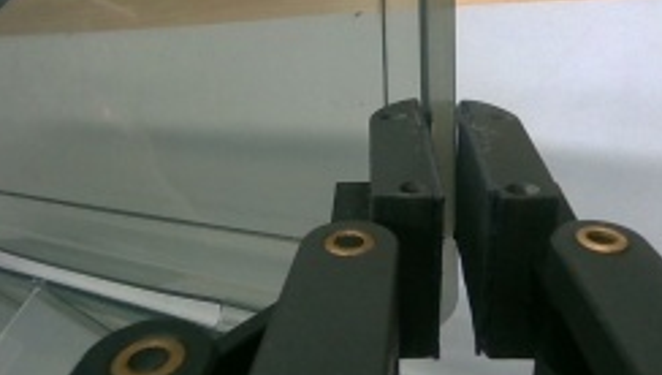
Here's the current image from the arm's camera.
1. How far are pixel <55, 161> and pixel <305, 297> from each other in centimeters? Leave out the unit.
15.1
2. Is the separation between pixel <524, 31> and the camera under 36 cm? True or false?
true
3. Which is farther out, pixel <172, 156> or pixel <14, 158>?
pixel <14, 158>
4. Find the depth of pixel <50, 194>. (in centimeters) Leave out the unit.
19.8
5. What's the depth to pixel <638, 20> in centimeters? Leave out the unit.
17.8
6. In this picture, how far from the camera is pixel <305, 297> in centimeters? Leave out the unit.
6.5
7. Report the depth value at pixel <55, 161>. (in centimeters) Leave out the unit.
19.1
